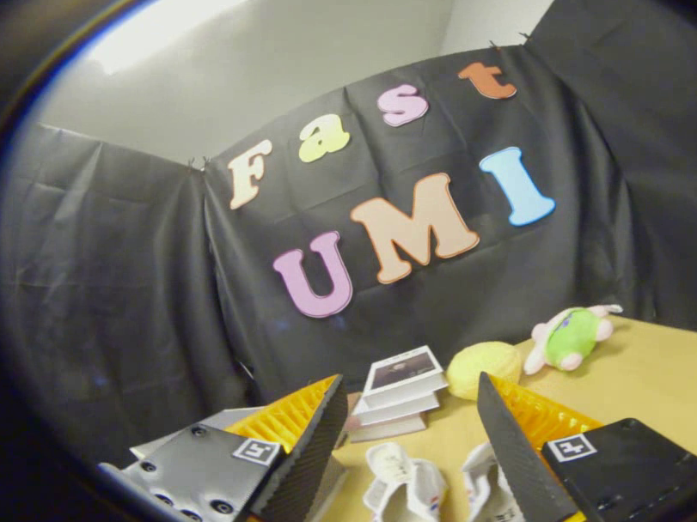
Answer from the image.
Question: Range to the point at x=270, y=194?
Answer: About 1.213 metres from the camera.

Question: Need depth of the point at x=275, y=166 from the camera.
Answer: About 1.225 metres from the camera.

Question: How far from the camera would you say the point at x=201, y=153 is?
Answer: It's roughly 1.481 metres from the lens.

Question: What's the depth to the point at x=449, y=332?
Answer: Roughly 0.878 metres from the viewpoint.

Question: By what amount is the point at x=178, y=243 deeper than the point at x=494, y=257?
Answer: 0.372 metres more distance.

Question: Could you estimate how far the point at x=444, y=294 is from the camera?
Answer: Estimated at 0.882 metres.

